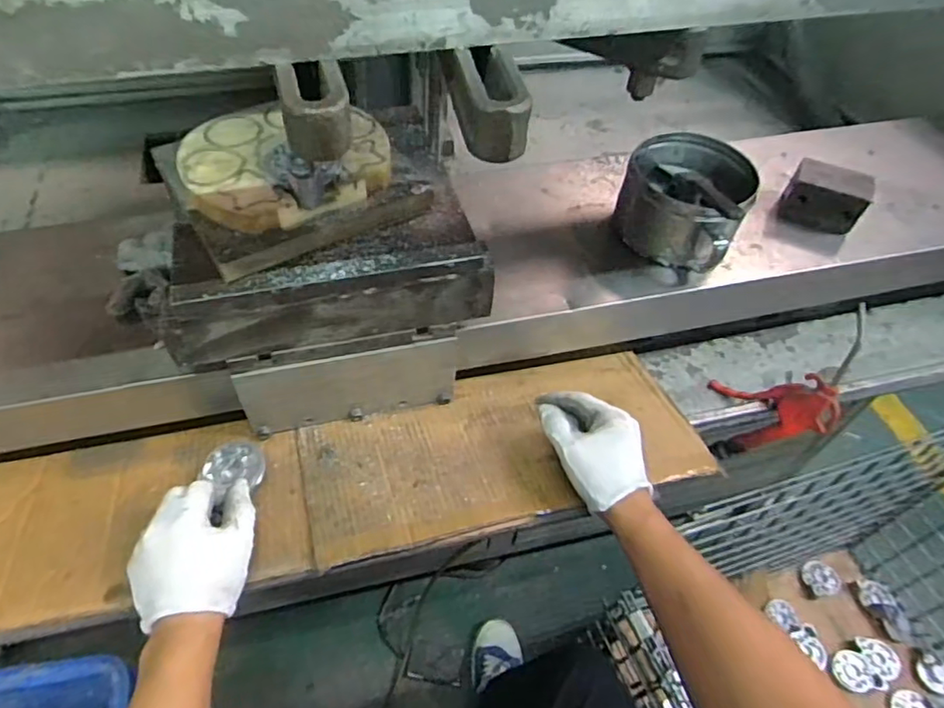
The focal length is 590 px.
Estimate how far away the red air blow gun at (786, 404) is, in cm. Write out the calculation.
Opposite edges: (715, 392), (834, 385)
Actual size ≈ 13.9 cm
Size in pixels = sqrt((834 - 715)^2 + (392 - 385)^2) = 119 px
Distance from the camera = focal length * actual size / size in pixels = 590 * 13.9 / 119 = 68.9 cm
